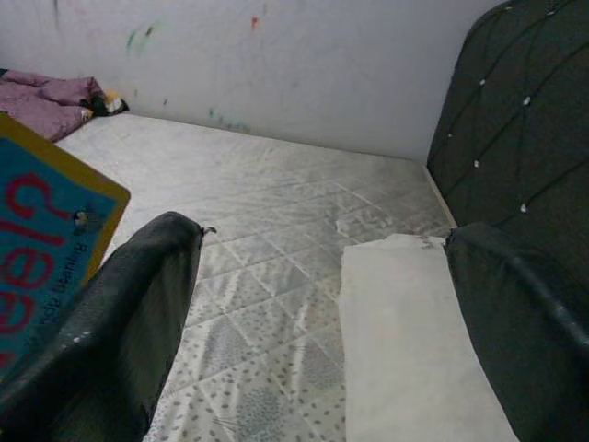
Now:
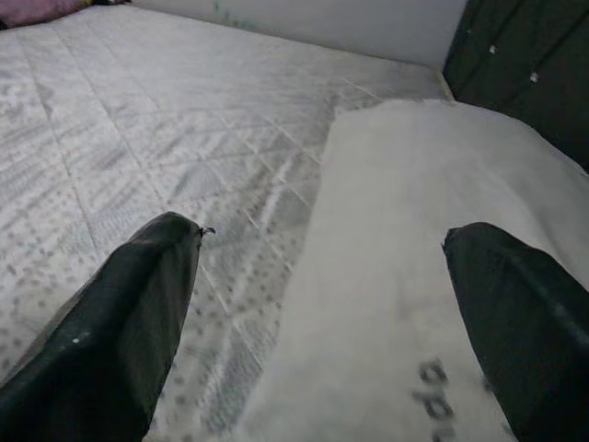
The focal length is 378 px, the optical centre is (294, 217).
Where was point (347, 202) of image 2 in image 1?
[388, 404]
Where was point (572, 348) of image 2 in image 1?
on the gripper
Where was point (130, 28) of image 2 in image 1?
[130, 142]
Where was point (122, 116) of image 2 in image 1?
hidden
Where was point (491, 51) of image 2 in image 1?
[476, 165]
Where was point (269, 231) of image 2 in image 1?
[301, 401]
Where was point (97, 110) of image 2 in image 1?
hidden
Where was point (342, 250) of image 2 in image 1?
out of view
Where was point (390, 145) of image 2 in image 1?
[416, 325]
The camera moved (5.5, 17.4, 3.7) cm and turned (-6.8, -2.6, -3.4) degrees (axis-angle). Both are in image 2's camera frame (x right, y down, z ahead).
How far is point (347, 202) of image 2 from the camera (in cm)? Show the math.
In image 1: (388, 404)
Lens distortion: small
Corrected for the turn = (388, 404) rotated by (6.8, 2.6, 3.4) degrees = (392, 358)
Disparity in y = 358 − 202 = 156 px
Pixels from centre = 358 − 217 = 141 px
Depth = (focal length × move down − pixels from centre × move ahead) / disparity = (378 × 17.4 − 141 × 3.7) / 156 = (6577.2 − 521.7) / 156 = 6055.5 / 156 = 38.8 cm
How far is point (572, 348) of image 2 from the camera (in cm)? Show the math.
In image 1: it moves with the camera, so can't triangulate
Estimated depth ≈ 6.1 cm
